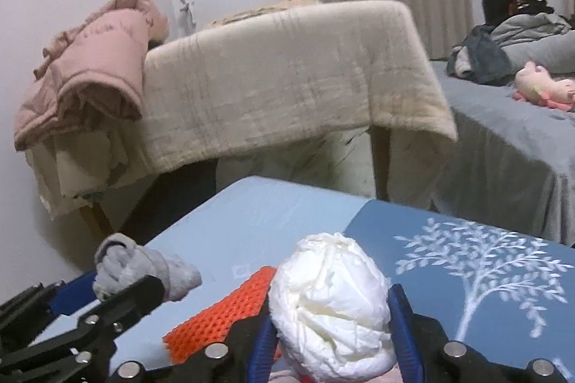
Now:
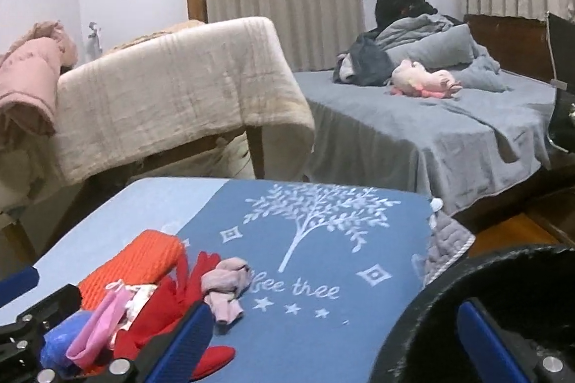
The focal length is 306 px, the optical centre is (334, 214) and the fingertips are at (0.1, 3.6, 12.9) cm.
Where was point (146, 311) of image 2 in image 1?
out of view
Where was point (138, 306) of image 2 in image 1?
out of view
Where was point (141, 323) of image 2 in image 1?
out of view
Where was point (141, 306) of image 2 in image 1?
out of view
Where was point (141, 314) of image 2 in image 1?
out of view
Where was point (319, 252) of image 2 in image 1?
[495, 333]
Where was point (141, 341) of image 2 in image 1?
out of view
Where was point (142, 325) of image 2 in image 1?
out of view
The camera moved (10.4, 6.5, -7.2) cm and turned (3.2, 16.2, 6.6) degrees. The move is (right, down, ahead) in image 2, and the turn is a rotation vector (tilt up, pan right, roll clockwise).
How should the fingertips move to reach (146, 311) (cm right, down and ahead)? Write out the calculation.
Match in image 1: out of view, so can't triangulate
Depth by eye ≈ 21.4 cm
Right of the camera ≈ -16.0 cm
Down from the camera ≈ 8.2 cm
From the fingertips = (right, down, depth) - fingertips = (-16.0, 8.2, 21.4) - (0.1, 3.6, 12.9) = (-16.1, 4.6, 8.5) cm
Between the fingers? no
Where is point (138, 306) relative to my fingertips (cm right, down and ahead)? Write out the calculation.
Match in image 1: out of view, so can't triangulate
Depth by eye ≈ 21.8 cm
Right of the camera ≈ -17.2 cm
Down from the camera ≈ 8.0 cm
From the fingertips = (right, down, depth) - fingertips = (-17.2, 8.0, 21.8) - (0.1, 3.6, 12.9) = (-17.3, 4.4, 8.9) cm
Between the fingers? no
